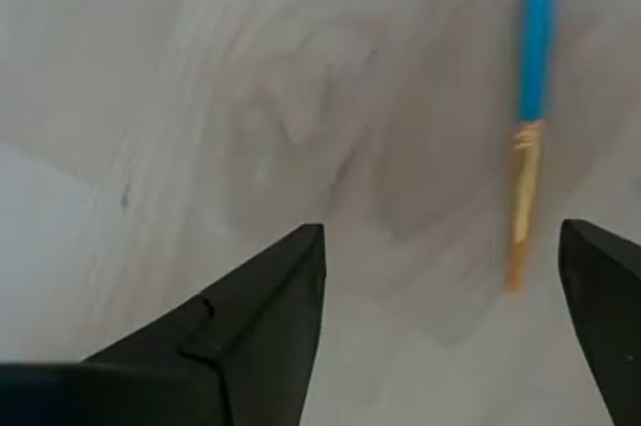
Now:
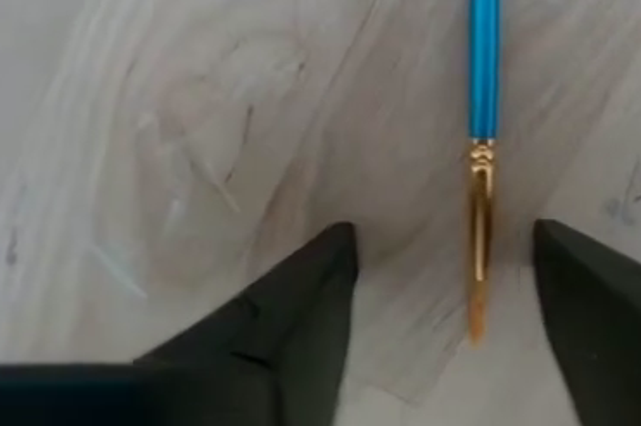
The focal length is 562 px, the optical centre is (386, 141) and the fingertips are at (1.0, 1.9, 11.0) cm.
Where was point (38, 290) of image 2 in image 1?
[145, 229]
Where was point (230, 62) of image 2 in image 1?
[315, 43]
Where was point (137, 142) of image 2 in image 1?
[231, 111]
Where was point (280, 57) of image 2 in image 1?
[358, 40]
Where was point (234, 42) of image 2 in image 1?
[318, 26]
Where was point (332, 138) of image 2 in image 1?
[398, 113]
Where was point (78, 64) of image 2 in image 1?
[186, 41]
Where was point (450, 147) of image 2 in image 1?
[502, 124]
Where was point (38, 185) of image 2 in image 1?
[147, 141]
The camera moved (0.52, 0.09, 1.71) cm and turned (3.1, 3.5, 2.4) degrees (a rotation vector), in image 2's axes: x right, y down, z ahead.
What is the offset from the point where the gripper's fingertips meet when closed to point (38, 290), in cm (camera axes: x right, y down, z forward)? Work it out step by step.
Same point in image 1: (145, 229)
Lens distortion: small
Without the rotation = (145, 229) rotated by (-3.1, -3.5, -2.4) degrees = (105, 275)
Disparity in x = 105 - 38 = 67 px
Pixels from centre = 105 - 386 = -281 px
Depth = (focal length * move right - pixels from centre * move ahead) / disparity = (562 * 0.52 - (-281) * 1.71) / 67 = (292.24 - (-480.51)) / 67 = 772.75 / 67 = 11.5 cm
Right of the camera = (x - centre x) * depth / focal length = (38 - 386) * 11.5 / 562 = -7.1 cm
Down from the camera = (y - centre y) * depth / focal length = (290 - 141) * 11.5 / 562 = 3.0 cm
From the fingertips = (right, down, depth) - fingertips = (-7.1, 3.0, 11.5) - (1.0, 1.9, 11.0) = (-8.1, 1.1, 0.5) cm
Would closing now pinch that exact spot? no
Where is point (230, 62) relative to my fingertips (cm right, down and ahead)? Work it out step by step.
Same point in image 1: (315, 43)
Lens distortion: small
Without the rotation = (315, 43) rotated by (-3.1, -3.5, -2.4) degrees = (277, 77)
Disparity in x = 277 - 230 = 47 px
Pixels from centre = 277 - 386 = -109 px
Depth = (focal length * move right - pixels from centre * move ahead) / disparity = (562 * 0.52 - (-109) * 1.71) / 47 = (292.24 - (-186.39)) / 47 = 478.63 / 47 = 10.2 cm
Right of the camera = (x - centre x) * depth / focal length = (230 - 386) * 10.2 / 562 = -2.8 cm
Down from the camera = (y - centre y) * depth / focal length = (62 - 141) * 10.2 / 562 = -1.4 cm
From the fingertips = (right, down, depth) - fingertips = (-2.8, -1.4, 10.2) - (1.0, 1.9, 11.0) = (-3.8, -3.3, -0.8) cm
Would closing now pinch that exact spot? no
